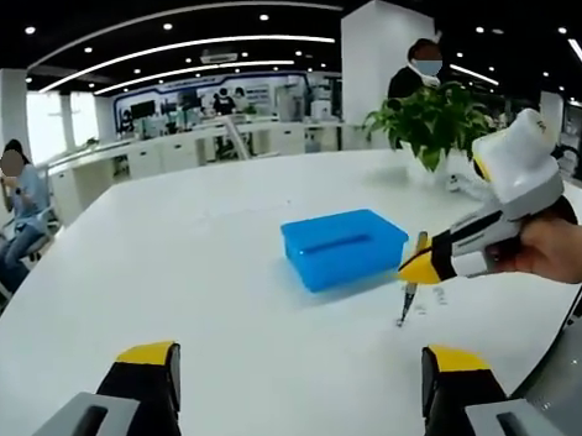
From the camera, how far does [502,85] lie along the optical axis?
352.5cm

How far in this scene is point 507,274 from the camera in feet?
1.052

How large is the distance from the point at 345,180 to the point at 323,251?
1.366 ft

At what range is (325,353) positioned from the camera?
25.0 cm

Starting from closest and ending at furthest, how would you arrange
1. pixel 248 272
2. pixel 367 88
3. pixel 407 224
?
pixel 248 272
pixel 407 224
pixel 367 88

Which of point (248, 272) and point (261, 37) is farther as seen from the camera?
point (261, 37)

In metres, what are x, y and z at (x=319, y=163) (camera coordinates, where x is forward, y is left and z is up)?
(1.011, -0.112, 0.215)

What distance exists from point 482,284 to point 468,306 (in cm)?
6.5

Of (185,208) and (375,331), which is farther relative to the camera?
(185,208)

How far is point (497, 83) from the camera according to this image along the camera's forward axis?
11.877 feet

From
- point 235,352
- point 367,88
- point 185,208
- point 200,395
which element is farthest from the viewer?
point 367,88

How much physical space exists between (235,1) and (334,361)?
415.7 centimetres

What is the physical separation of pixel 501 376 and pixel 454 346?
7.4cm

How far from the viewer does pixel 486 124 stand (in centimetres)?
59.6

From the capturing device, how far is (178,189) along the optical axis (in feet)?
2.651

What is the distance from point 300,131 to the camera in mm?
2774

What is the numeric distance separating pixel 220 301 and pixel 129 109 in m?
6.195

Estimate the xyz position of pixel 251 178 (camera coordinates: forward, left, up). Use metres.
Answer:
(0.858, 0.132, 0.132)

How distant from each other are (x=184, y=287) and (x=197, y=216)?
266 millimetres

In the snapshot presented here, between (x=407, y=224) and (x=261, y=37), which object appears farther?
(x=261, y=37)

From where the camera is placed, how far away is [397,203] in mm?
616

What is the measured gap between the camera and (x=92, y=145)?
3932mm

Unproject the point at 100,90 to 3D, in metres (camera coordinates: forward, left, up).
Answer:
(4.434, 4.589, 3.028)
